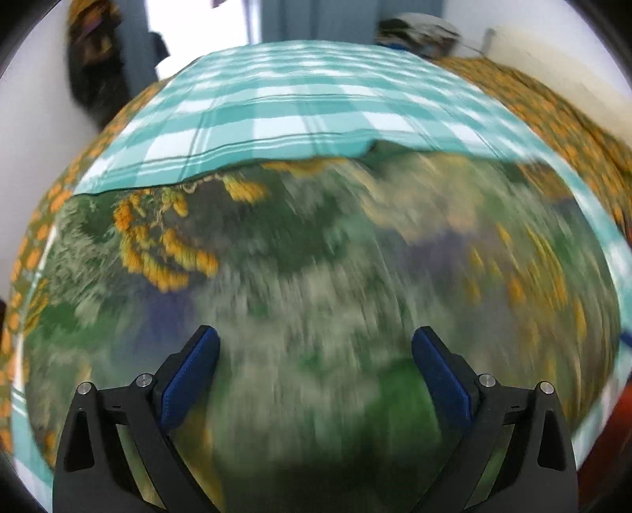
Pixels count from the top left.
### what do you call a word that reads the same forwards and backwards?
It's called a palindrome, like "level".

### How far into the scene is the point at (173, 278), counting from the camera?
15.0 centimetres

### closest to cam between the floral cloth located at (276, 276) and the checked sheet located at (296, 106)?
the floral cloth

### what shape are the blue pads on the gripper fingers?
flat, roughly rectangular

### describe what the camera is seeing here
A wide-angle view of a gripper with two blue-padded black fingers over a green and yellow floral cloth, with a teal-and-white checked cloth and an orange-patterned cloth beneath it.

